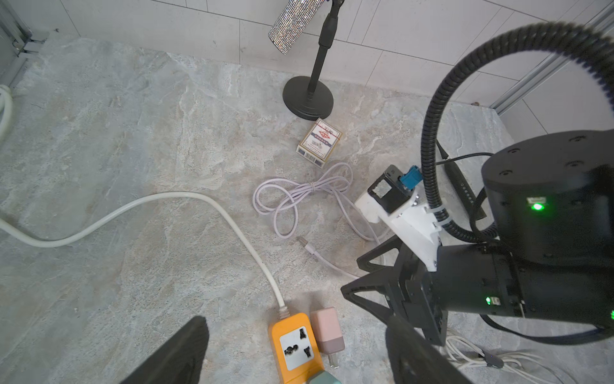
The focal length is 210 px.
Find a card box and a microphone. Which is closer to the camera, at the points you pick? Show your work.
Card box: pixel (320, 141), depth ≈ 40.4 cm
Microphone: pixel (294, 25), depth ≈ 31.7 cm
Comparison: 31.7 < 40.4
Answer: microphone
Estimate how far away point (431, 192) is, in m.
0.158
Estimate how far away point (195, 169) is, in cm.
33.7
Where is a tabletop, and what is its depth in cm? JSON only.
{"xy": [133, 133], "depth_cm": 33.8}
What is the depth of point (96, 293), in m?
0.245
